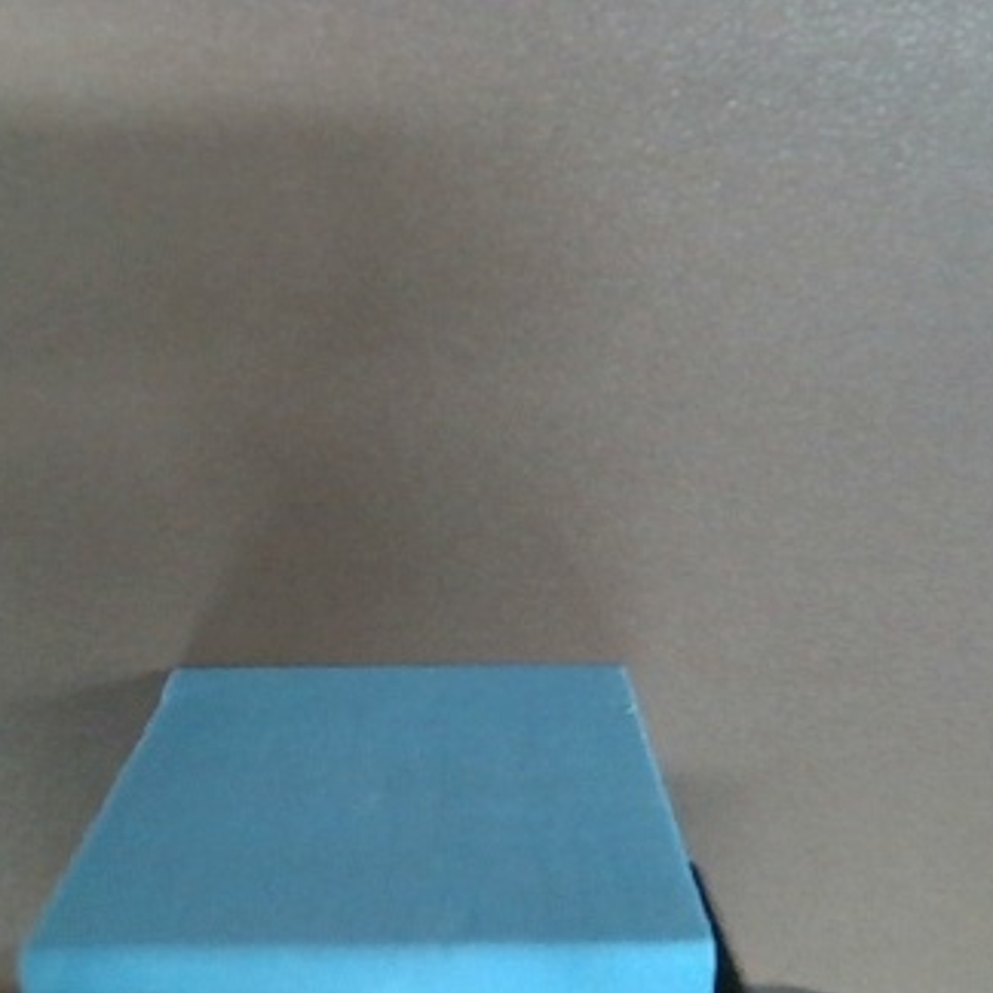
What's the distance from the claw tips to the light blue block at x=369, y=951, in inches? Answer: The fingertips are 2.5 inches from the light blue block at x=369, y=951.
